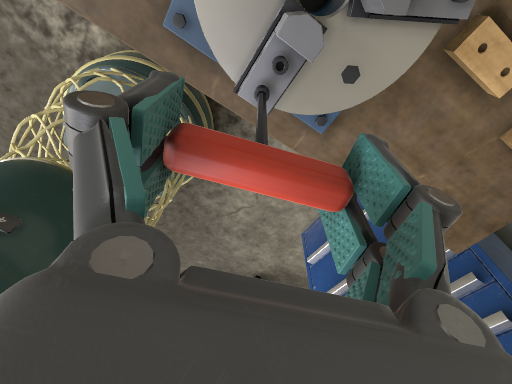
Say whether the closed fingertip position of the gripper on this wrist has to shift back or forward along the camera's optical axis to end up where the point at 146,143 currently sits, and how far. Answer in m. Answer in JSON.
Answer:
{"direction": "back", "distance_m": 0.041}

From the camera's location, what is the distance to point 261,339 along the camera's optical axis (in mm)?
33

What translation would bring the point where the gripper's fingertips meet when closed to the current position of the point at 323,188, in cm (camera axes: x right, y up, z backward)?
(2.7, -1.2, 1.3)

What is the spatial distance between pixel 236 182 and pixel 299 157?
0.103 ft

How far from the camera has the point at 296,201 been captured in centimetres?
12.0

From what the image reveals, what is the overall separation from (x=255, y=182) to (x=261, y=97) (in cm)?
11.7

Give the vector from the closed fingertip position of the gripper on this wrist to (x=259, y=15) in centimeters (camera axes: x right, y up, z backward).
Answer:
(0.1, 13.5, -9.8)

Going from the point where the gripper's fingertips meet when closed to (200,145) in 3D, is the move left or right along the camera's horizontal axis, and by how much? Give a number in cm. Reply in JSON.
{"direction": "left", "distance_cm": 2.4}

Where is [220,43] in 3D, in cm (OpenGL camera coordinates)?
(-3.1, 13.2, -24.0)

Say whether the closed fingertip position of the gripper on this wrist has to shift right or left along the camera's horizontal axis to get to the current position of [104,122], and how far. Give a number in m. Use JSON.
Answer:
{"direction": "left", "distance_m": 0.041}

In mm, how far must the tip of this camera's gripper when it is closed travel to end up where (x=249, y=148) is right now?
15

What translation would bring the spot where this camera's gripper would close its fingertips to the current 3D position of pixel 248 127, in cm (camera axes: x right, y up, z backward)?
(-3.6, 27.7, -108.6)

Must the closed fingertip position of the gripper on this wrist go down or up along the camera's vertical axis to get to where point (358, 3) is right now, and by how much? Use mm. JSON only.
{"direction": "up", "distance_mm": 134}

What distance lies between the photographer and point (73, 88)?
90.8 cm

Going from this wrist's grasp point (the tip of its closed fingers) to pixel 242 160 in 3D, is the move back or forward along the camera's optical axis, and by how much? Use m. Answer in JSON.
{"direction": "back", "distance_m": 0.019}

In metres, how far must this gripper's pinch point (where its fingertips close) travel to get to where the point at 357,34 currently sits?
0.18

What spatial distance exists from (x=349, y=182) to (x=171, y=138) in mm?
77

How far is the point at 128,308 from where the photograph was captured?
3.1cm

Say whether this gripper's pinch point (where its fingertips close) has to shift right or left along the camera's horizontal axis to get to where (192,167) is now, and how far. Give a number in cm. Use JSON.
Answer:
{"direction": "left", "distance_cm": 2.8}

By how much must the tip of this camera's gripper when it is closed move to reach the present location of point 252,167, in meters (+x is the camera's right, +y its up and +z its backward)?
(-0.004, -0.003, 0.018)
